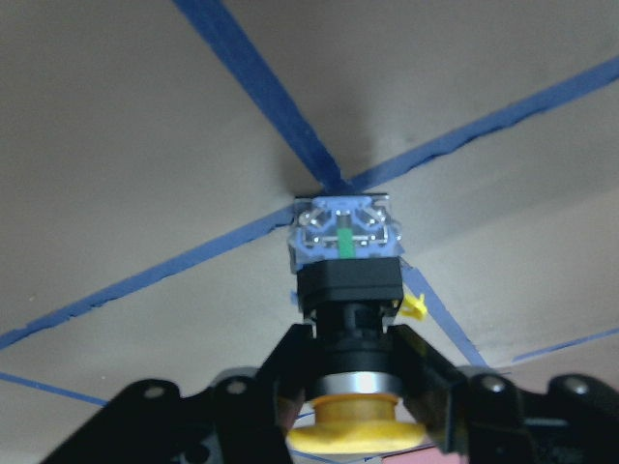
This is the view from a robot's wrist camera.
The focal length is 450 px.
Between the surface at (x=68, y=407) and the surface at (x=263, y=393), the greater distance from the camera belongs to the surface at (x=68, y=407).
